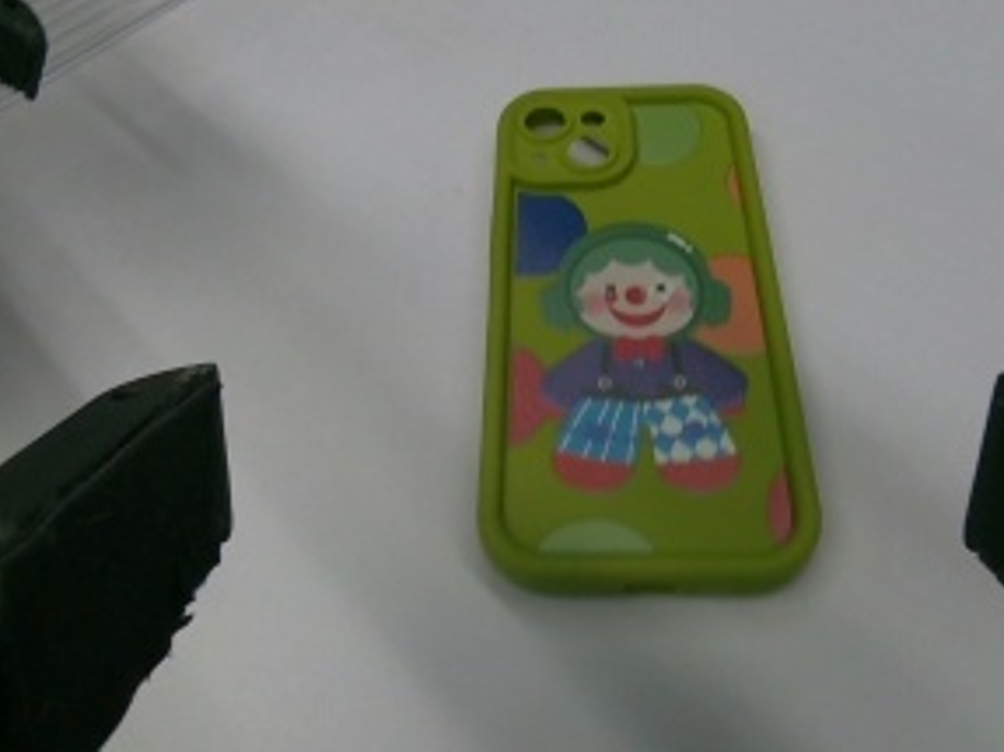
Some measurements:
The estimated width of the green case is 74 millimetres.
